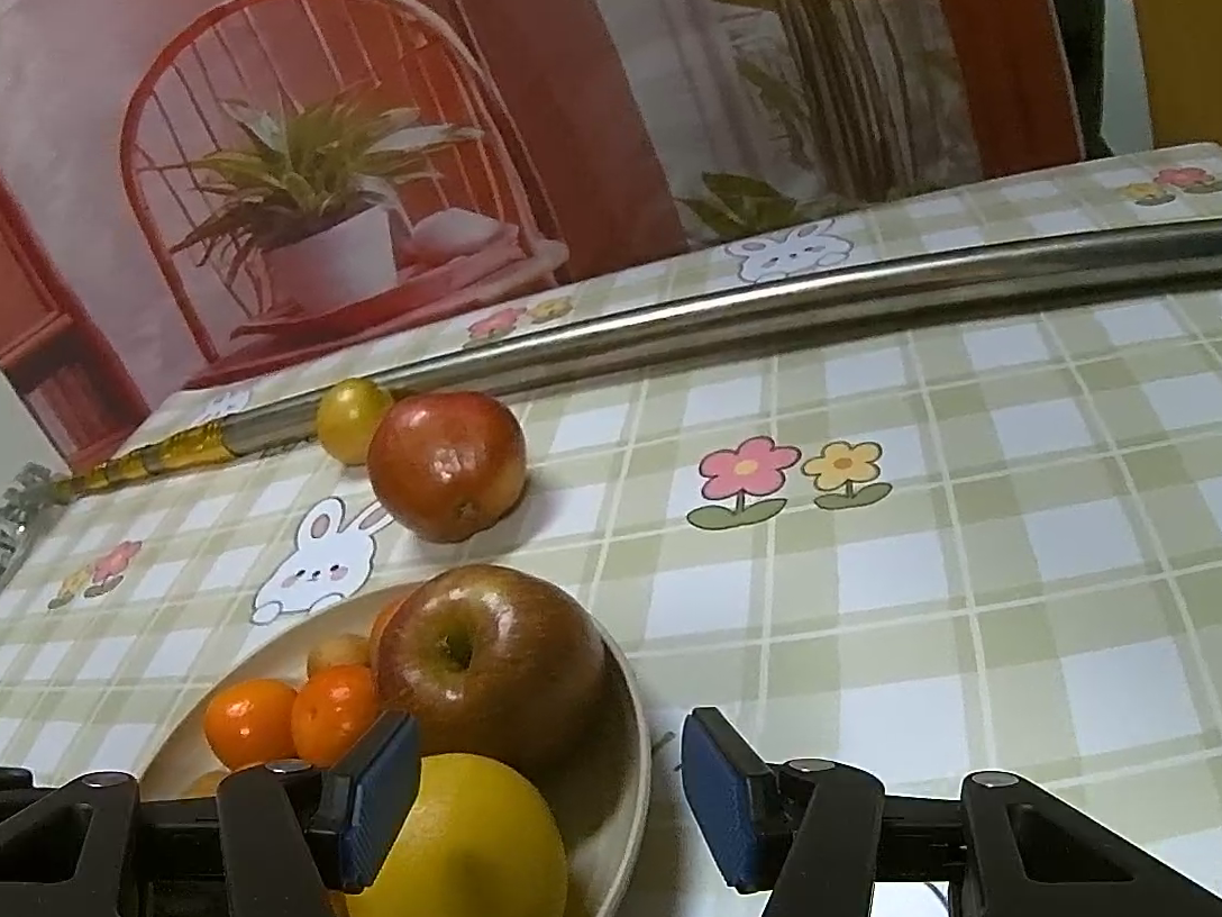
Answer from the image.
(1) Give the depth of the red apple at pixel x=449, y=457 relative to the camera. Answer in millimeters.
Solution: Roughly 344 millimeters.
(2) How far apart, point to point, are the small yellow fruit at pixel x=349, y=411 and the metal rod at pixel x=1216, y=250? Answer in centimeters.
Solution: Roughly 45.0 centimeters.
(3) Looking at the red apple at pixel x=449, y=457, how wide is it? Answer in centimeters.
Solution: Roughly 7.0 centimeters.
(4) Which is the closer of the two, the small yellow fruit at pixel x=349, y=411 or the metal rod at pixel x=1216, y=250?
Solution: The metal rod.
